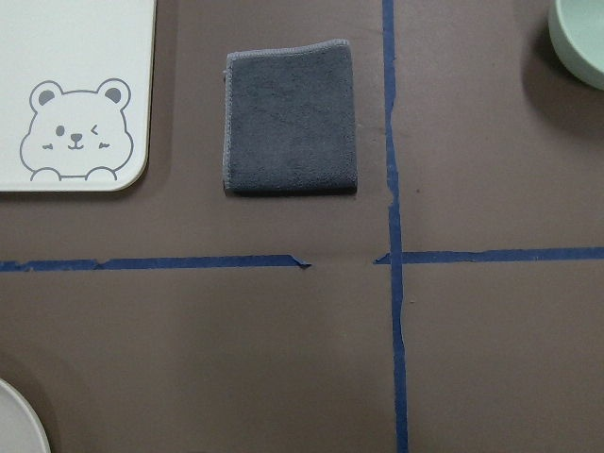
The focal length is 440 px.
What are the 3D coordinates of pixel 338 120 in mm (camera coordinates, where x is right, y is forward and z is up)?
(32, 380, 91)

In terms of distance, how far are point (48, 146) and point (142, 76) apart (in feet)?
0.367

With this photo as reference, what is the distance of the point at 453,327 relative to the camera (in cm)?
36.4

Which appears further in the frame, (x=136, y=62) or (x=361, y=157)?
(x=136, y=62)

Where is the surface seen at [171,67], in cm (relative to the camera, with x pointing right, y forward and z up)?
(-12.5, 41.4, 15.0)

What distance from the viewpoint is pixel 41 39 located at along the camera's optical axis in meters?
0.431

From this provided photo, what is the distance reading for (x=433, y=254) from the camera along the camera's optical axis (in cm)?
37.2

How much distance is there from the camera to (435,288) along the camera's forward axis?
1.210 ft

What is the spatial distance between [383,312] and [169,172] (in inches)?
9.09

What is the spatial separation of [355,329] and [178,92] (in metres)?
0.272

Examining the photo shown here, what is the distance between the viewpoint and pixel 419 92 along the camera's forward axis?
1.274 ft

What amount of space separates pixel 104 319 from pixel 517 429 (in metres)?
0.365

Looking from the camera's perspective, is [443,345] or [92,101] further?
[92,101]

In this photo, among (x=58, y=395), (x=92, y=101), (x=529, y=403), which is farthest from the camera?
(x=92, y=101)

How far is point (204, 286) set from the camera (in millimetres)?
389

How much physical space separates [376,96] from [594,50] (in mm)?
189

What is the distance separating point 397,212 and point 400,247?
1.20 inches

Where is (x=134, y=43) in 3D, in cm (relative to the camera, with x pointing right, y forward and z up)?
(-16.1, 41.8, 17.4)

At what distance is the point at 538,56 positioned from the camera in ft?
1.252

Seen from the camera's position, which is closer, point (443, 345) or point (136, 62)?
point (443, 345)

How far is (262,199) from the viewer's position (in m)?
0.392

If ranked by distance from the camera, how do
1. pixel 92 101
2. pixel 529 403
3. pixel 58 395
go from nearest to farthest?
pixel 529 403 → pixel 58 395 → pixel 92 101

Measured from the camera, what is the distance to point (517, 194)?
0.370m
